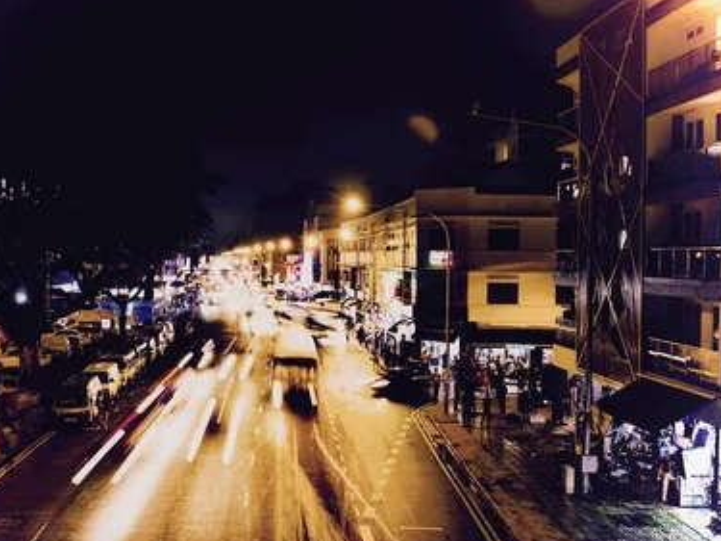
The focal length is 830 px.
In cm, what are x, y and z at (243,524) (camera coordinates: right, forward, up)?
(-259, 1814, -559)

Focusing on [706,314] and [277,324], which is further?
[277,324]

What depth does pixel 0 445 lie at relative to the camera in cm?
2520

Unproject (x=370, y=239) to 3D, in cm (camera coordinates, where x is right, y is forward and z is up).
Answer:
(76, 7084, 260)

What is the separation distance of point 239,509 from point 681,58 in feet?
51.9

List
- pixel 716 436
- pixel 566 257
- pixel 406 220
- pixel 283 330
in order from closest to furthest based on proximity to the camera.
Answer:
1. pixel 716 436
2. pixel 566 257
3. pixel 406 220
4. pixel 283 330

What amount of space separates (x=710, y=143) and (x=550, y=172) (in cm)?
2612

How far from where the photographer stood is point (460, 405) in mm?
34296

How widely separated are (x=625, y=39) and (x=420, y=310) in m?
23.7

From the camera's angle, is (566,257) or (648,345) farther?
(566,257)

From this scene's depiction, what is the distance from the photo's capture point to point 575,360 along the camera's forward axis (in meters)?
29.3

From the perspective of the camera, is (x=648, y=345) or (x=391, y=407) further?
(x=391, y=407)

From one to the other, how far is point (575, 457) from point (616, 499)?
2.06 metres

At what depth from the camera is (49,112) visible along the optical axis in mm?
29461

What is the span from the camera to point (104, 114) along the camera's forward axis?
34482mm

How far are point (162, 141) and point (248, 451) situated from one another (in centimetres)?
1886

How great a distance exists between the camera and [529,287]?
4590 cm

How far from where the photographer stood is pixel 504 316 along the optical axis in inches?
1797

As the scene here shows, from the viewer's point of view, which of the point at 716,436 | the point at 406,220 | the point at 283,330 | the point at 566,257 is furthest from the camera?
the point at 283,330

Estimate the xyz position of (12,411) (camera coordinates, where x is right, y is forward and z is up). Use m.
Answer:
(-13.65, 31.63, -5.51)

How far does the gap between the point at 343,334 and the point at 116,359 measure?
3241 centimetres

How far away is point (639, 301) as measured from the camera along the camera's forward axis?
2394 centimetres

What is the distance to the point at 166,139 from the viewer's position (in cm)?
3931
